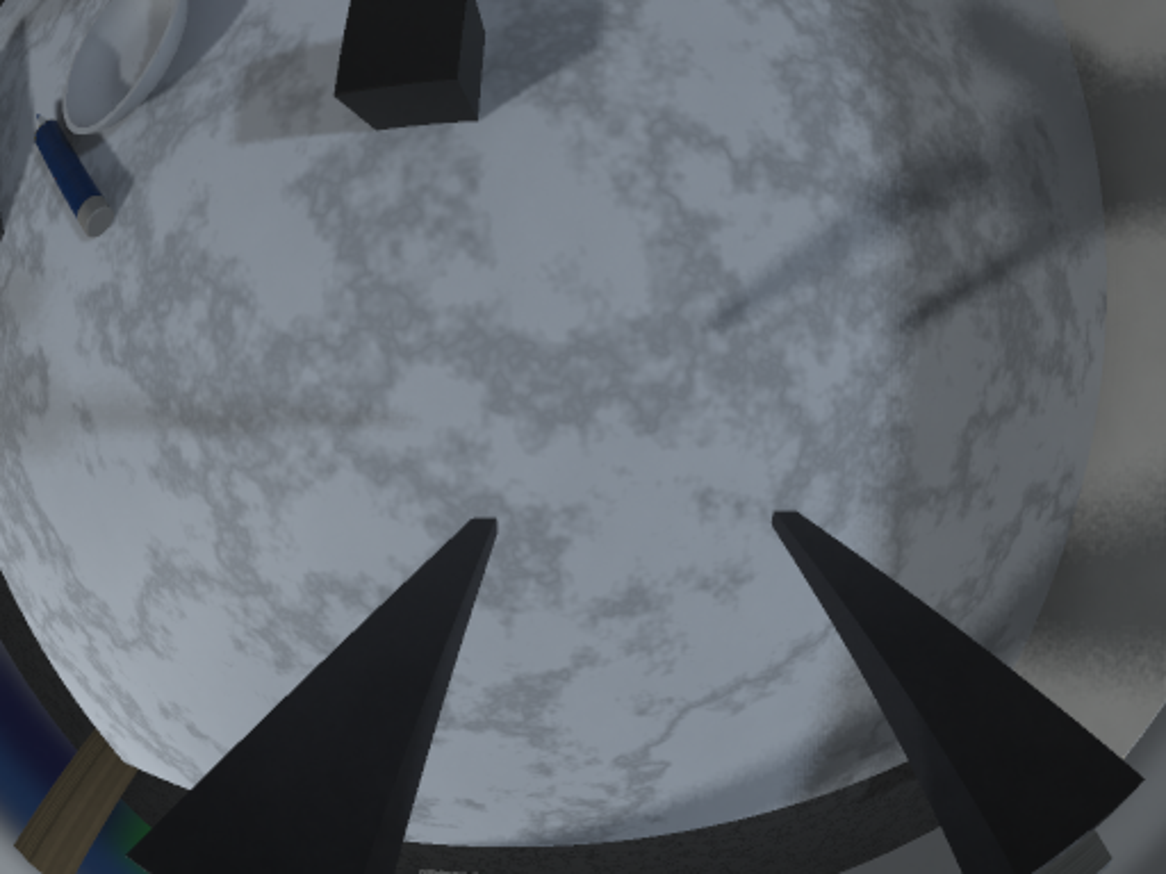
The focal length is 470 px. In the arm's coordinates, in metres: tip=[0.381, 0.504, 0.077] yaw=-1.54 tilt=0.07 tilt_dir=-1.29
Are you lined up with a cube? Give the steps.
Cube: at (411, 62)
Where the gripper would land: (611, 442)
Offset right in the picture ≈ -0.054 m
Offset up in the picture ≈ 0.118 m
Picture right, in the arm's axes = (cos(yaw), sin(yaw)) = (cos(-1.54), sin(-1.54)) = (0.031, -1.000)
Picture up, in the arm's axes = (-sin(yaw), cos(yaw)) = (1.000, 0.031)
Move = offset right × picture right + offset up × picture up = -0.054 × (0.031, -1.000) + 0.118 × (1.000, 0.031) = (0.116, 0.058) m
Target = tip + move = (0.381, 0.504) + (0.116, 0.058) = (0.497, 0.562) m
Distance to move = √(0.116² + 0.058²) = 0.130 m
Lined up (within 0.02 m)? 0.130 ≥ 0.02, so no
